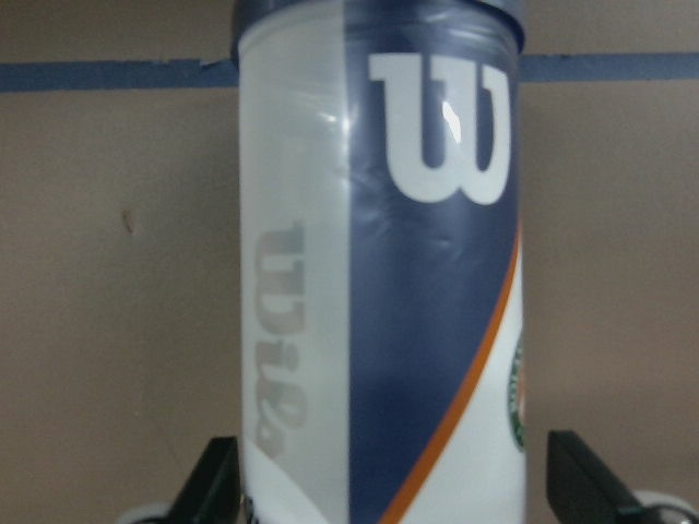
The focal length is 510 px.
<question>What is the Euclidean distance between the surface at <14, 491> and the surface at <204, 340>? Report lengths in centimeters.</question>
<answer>8.1</answer>
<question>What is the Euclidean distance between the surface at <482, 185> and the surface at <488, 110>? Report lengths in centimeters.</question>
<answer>1.6</answer>
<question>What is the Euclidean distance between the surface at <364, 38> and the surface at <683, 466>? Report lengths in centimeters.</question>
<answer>18.8</answer>
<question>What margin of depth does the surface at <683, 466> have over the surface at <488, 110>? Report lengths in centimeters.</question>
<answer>7.8</answer>
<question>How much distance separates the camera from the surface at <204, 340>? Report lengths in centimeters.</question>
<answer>17.3</answer>
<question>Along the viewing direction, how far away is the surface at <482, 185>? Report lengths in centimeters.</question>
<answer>10.7</answer>
